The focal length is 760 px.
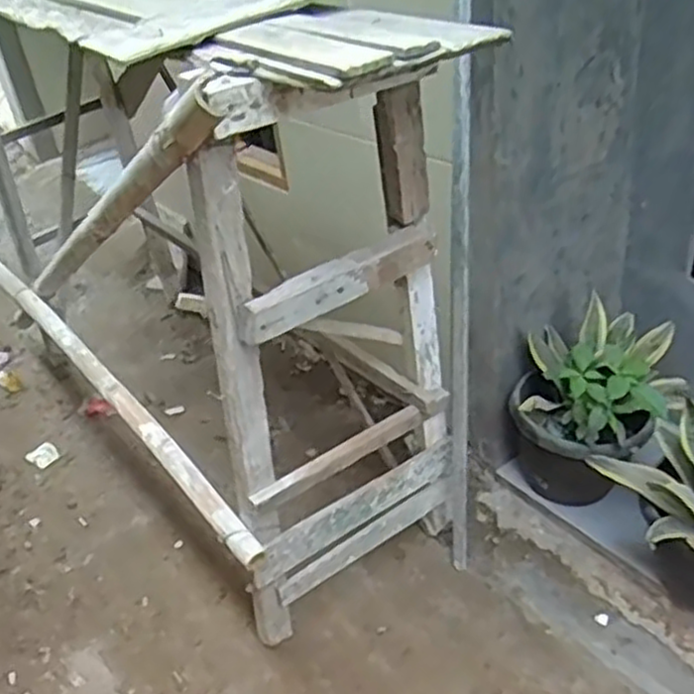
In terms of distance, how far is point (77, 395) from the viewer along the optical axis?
101.30 inches

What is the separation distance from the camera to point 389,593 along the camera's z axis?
1.760 metres

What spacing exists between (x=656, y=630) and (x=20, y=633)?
145.7cm

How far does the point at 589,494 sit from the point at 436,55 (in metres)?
1.123

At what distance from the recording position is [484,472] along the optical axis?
6.628ft

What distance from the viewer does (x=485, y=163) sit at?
153.7 centimetres

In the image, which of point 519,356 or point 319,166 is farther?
point 319,166

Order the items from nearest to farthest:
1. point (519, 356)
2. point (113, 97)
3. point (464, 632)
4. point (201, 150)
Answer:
point (201, 150)
point (464, 632)
point (519, 356)
point (113, 97)

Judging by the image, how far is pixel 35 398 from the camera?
2509 mm

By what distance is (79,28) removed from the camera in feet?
4.689

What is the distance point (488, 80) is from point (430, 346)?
53.7cm

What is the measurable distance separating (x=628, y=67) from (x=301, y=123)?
0.813 metres

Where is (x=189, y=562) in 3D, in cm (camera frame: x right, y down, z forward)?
(-40.7, 55.8, 193.7)

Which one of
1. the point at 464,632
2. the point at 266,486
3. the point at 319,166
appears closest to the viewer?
the point at 266,486

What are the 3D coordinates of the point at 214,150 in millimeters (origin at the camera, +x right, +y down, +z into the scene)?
(-197, -292, 1122)

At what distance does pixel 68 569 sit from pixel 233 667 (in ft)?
1.714

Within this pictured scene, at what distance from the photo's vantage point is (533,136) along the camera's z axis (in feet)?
5.210

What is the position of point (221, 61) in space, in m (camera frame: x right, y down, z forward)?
(-0.180, -0.409, 1.089)

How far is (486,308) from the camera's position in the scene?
175.0 cm

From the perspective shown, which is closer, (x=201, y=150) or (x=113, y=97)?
(x=201, y=150)

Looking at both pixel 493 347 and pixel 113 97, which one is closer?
pixel 493 347

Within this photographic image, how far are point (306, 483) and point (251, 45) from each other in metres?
0.813

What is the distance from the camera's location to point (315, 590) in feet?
5.666
